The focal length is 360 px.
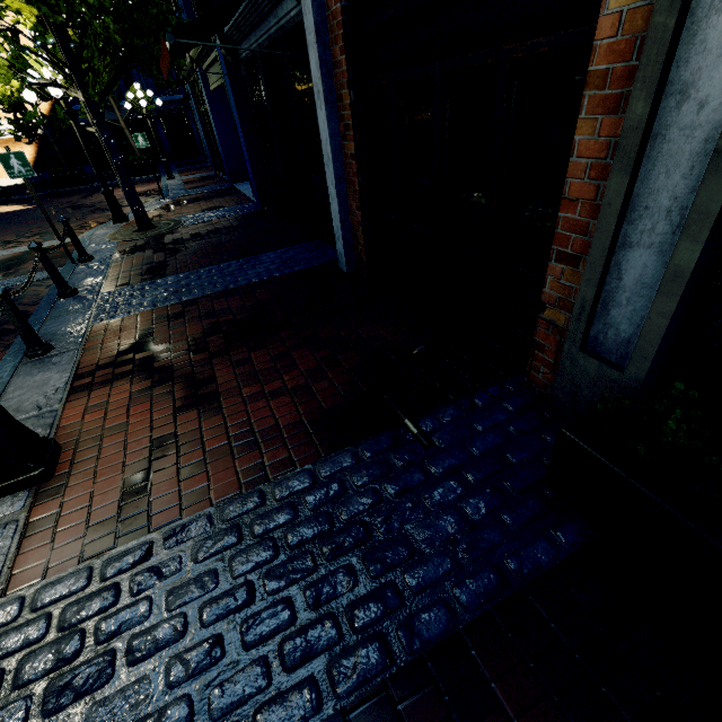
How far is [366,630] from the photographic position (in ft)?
5.70

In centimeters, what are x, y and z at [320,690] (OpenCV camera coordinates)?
(-17, 144, 157)

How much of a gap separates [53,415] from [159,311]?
6.79 ft

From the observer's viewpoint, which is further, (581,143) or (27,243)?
(27,243)

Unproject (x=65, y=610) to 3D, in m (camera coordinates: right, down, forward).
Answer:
(-1.59, 1.35, 1.95)

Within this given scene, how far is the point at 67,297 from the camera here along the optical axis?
5785 mm

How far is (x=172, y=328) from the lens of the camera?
4.59 meters

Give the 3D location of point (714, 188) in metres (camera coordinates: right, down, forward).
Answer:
(1.46, -0.71, 1.49)

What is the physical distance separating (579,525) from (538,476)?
1.13 feet

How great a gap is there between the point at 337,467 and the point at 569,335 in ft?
5.87

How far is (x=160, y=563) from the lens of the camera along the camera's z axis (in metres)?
2.11

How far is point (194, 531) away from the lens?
7.37ft

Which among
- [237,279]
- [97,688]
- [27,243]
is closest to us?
[97,688]

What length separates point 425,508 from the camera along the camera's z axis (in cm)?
221

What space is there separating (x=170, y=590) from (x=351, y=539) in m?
1.02

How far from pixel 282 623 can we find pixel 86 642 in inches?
39.3

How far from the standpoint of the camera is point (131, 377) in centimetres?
379

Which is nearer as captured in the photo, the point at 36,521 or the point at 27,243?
the point at 36,521

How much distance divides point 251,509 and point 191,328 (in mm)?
2934

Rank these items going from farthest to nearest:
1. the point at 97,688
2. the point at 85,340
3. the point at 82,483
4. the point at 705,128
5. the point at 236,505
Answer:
the point at 85,340 → the point at 82,483 → the point at 236,505 → the point at 97,688 → the point at 705,128

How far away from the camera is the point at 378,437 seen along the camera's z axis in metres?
2.72

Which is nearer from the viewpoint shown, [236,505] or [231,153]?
[236,505]

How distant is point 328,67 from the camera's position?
4.12 metres
